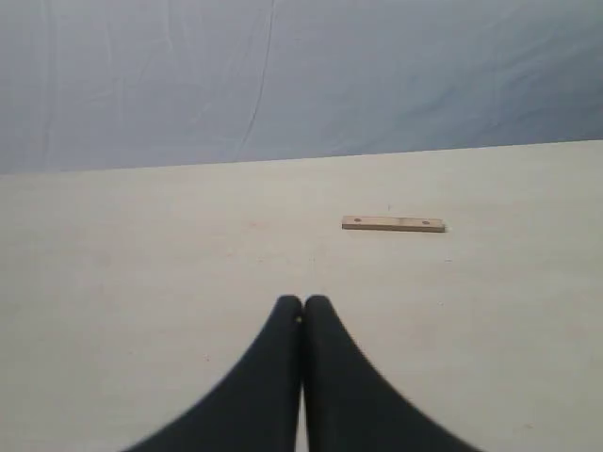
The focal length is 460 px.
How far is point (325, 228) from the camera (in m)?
0.530
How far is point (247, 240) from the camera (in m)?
0.513
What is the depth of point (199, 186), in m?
0.640
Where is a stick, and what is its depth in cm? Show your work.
Location: (392, 224)
Opposite edges: (341, 222), (445, 225)
Size in pixels = sqrt((445 - 341)**2 + (225 - 222)**2) = 104 px
Real size ~ 11.5 cm
Depth = focal length * real size / size in pixels = 460 * 11.5 / 104 = 50.9 cm
